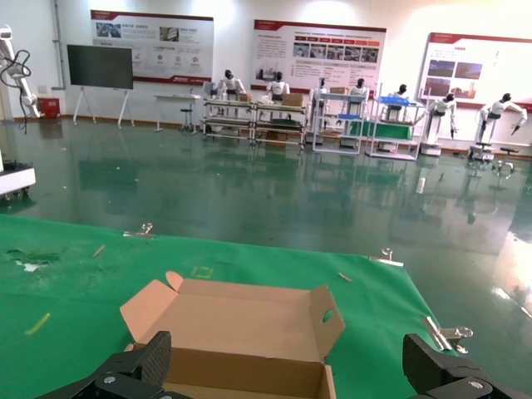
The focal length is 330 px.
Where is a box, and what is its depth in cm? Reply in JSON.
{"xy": [248, 341], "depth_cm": 44.4}
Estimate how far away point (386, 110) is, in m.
5.891
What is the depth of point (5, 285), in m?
0.550
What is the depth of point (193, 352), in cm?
40.0
